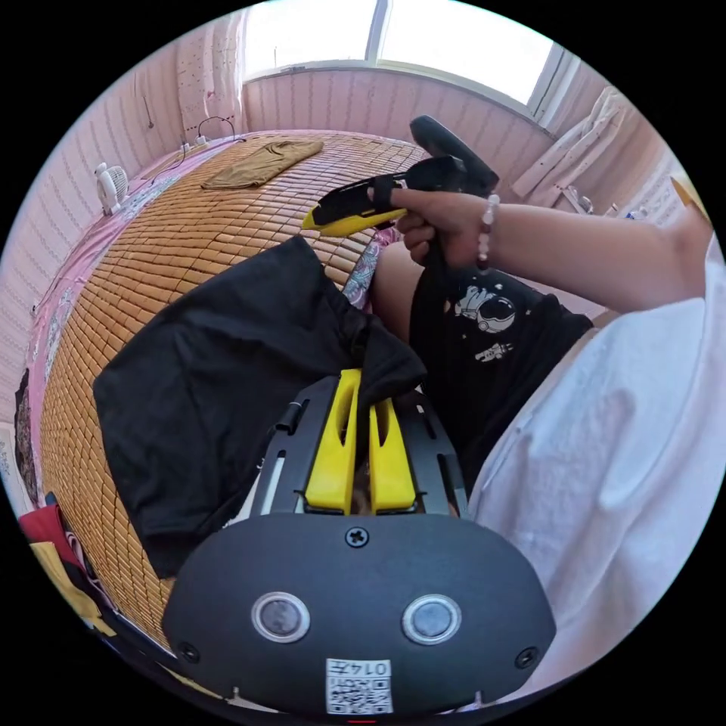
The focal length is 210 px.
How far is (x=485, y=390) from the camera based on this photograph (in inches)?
8.57

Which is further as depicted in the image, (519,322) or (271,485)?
(519,322)

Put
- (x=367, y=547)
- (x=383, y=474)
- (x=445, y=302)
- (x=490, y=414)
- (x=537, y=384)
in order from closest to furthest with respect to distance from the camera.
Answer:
(x=367, y=547), (x=383, y=474), (x=537, y=384), (x=490, y=414), (x=445, y=302)

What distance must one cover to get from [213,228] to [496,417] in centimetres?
62.0

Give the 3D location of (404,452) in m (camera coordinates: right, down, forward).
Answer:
(0.014, 0.031, 0.076)

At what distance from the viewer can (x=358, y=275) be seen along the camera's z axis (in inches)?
13.75

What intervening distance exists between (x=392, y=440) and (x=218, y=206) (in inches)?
25.62

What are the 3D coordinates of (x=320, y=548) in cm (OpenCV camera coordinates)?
(-1.1, 4.4, 4.2)

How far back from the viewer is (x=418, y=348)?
0.312 meters

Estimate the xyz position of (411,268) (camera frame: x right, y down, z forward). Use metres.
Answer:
(0.075, -0.167, 0.321)

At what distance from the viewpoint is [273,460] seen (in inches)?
2.78

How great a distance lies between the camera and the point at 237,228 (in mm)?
343

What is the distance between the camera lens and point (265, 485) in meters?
0.062

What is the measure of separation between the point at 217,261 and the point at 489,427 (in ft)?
1.649

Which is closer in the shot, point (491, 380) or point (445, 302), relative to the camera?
point (491, 380)

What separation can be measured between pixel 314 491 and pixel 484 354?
9.06 inches

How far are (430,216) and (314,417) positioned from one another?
19.1 centimetres

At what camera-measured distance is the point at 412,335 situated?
0.321 meters

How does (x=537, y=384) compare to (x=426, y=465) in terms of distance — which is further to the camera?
(x=537, y=384)

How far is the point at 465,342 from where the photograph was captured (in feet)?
0.800

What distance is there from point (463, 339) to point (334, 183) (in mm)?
513

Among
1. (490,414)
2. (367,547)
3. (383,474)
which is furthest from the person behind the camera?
(490,414)

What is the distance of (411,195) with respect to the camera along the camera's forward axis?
152mm
